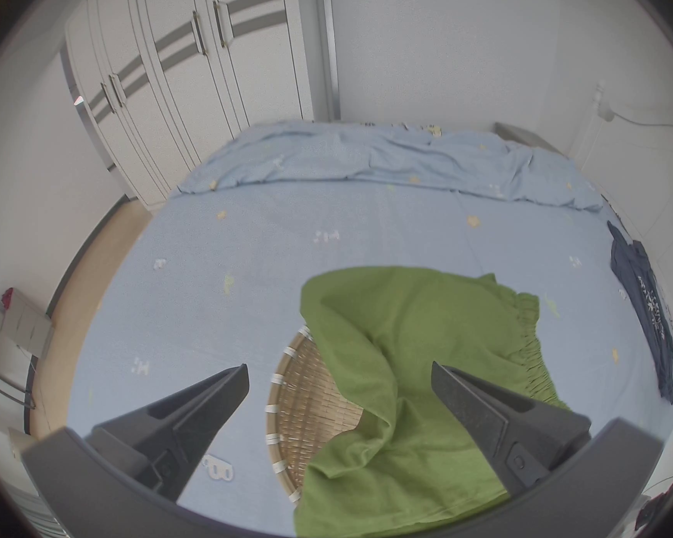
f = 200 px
Quick one: depth of the spot at column 269, row 113?
A) 161.5 centimetres
B) 79.1 centimetres
-> B
Is the gap between the camera and the spot at column 264, row 247 smaller than 70 centimetres?
A) No
B) Yes
-> B
Which one is deeper in the image, the spot at column 253, row 433 or the spot at column 465, row 163?
A) the spot at column 465, row 163
B) the spot at column 253, row 433
-> A
From this vantage point, how far off is the spot at column 316, row 205?
A) 45.0 centimetres
B) 92.9 centimetres
C) 191.5 centimetres
D) 395.0 centimetres
-> A
The spot at column 317, row 293 — depth?
A) 17.5 centimetres
B) 10.3 centimetres
-> A
Range to the spot at column 207, row 232?
A) 43.8 centimetres
B) 14.4 centimetres
C) 25.1 centimetres
-> A
Now find how far the spot at column 317, row 293 is from the spot at column 253, row 433.
A) 21.0 centimetres
B) 45.8 centimetres
-> A
